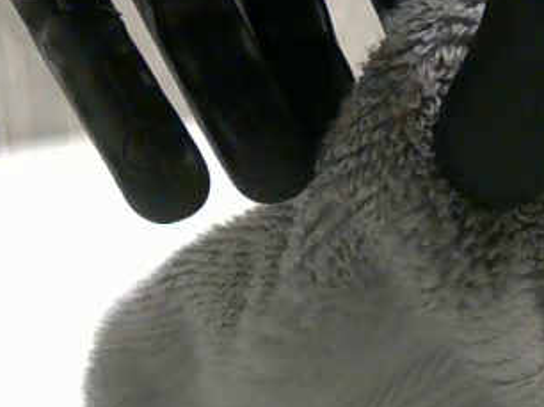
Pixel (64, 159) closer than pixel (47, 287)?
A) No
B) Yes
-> A) No
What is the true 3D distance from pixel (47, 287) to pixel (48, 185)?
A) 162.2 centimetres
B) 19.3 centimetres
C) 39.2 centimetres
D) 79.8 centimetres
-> B) 19.3 centimetres
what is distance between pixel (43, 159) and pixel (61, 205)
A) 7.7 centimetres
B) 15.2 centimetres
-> B) 15.2 centimetres
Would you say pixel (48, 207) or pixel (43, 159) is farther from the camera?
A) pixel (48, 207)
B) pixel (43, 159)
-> B) pixel (43, 159)
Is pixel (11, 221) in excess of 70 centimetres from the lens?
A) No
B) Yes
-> A) No
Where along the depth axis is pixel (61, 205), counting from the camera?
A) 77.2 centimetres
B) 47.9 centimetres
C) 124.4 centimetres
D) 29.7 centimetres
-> B) 47.9 centimetres
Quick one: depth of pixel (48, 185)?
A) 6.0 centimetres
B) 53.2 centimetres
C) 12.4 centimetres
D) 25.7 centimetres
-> B) 53.2 centimetres
